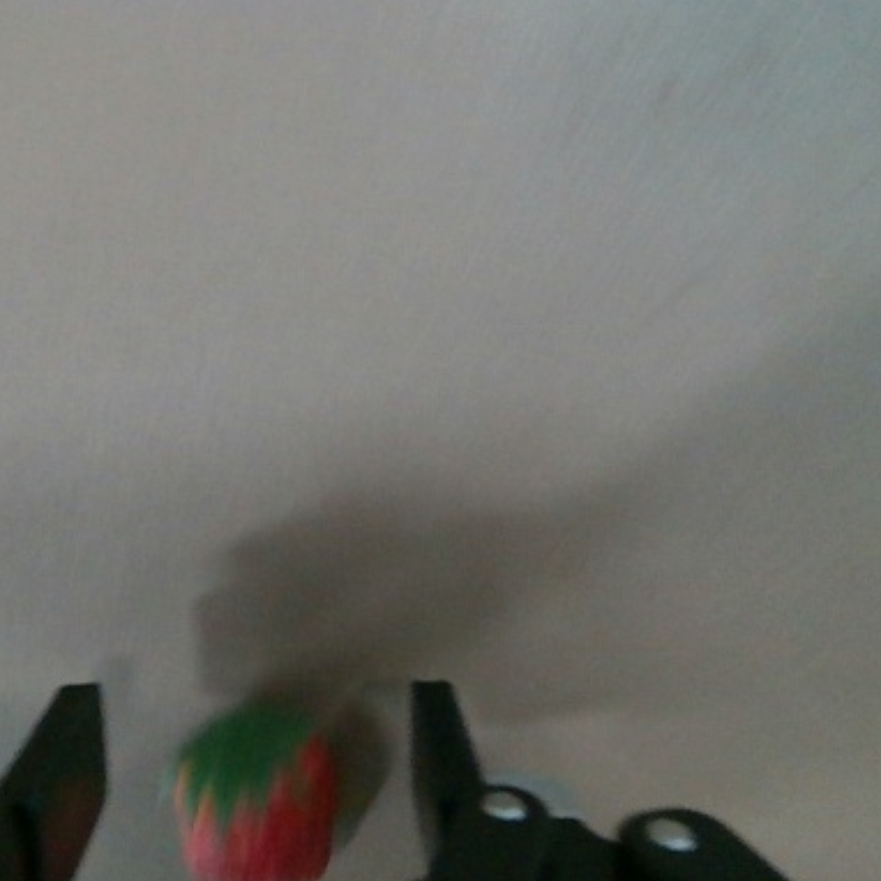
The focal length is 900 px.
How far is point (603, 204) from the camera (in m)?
0.151
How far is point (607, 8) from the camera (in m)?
0.147
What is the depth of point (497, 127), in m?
0.153
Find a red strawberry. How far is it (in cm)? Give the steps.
Pixel: (254, 773)
Opposite edges: (176, 797), (335, 797)
Size in the image = 335 − 176 = 159 px
Physical size ≈ 2.8 cm
Distance = focal length × physical size ÷ size in the image = 900 × 2.8 ÷ 159 = 15.8 cm
